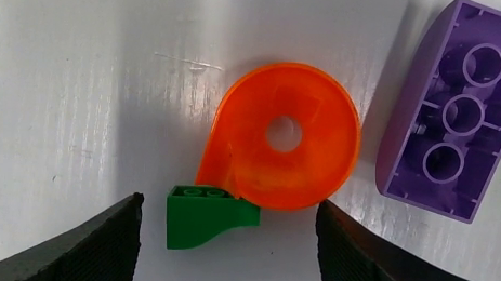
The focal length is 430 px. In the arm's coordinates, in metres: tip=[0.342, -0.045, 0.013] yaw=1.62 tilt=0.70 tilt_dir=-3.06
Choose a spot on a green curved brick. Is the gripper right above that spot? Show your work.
Green curved brick: at (200, 211)
Going straight down, the gripper lands at: (227, 207)
Gap right in the picture ≈ -0.008 m
Gap up in the picture ≈ 0.000 m
Picture right, in the arm's axes = (cos(yaw), sin(yaw)) = (cos(1.62), sin(1.62)) = (-0.049, 0.999)
Picture up, in the arm's axes = (-sin(yaw), cos(yaw)) = (-0.999, -0.049)
Move = gap right × picture right + gap up × picture up = -0.008 × (-0.049, 0.999) + 0.000 × (-0.999, -0.049) = (0.000, -0.008) m
New position = tip + move = (0.342, -0.045) + (0.000, -0.008) = (0.342, -0.053) m
Distance to move = √(0.000² + (-0.008)²) = 0.008 m
Lined up (within 0.02 m)? 0.008 < 0.02, so yes
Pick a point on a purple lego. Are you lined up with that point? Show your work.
Purple lego: at (479, 56)
Going straight down, the gripper lands at: (227, 207)
Gap right in the picture ≈ 0.080 m
Gap up in the picture ≈ 0.052 m
Picture right, in the arm's axes = (cos(yaw), sin(yaw)) = (cos(1.62), sin(1.62)) = (-0.049, 0.999)
Picture up, in the arm's axes = (-sin(yaw), cos(yaw)) = (-0.999, -0.049)
Move = gap right × picture right + gap up × picture up = 0.080 × (-0.049, 0.999) + 0.052 × (-0.999, -0.049) = (-0.056, 0.077) m
New position = tip + move = (0.342, -0.045) + (-0.056, 0.077) = (0.286, 0.032) m
Distance to move = √((-0.056)² + 0.077²) = 0.095 m
Lined up (within 0.02 m)? 0.095 ≥ 0.02, so no
